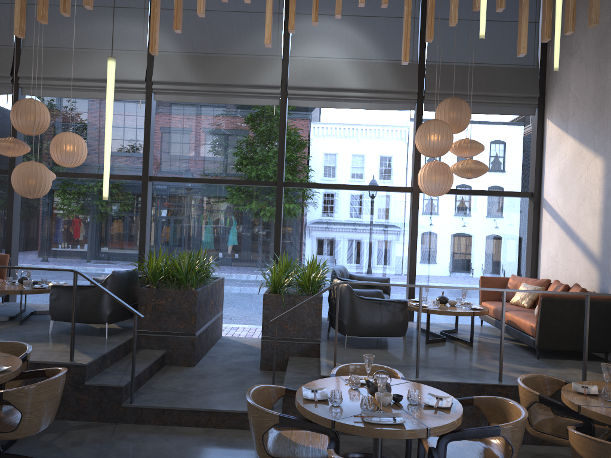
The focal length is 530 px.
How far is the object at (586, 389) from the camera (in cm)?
390.9
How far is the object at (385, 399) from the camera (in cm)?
342.1
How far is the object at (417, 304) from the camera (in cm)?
661.0
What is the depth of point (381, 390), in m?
3.229
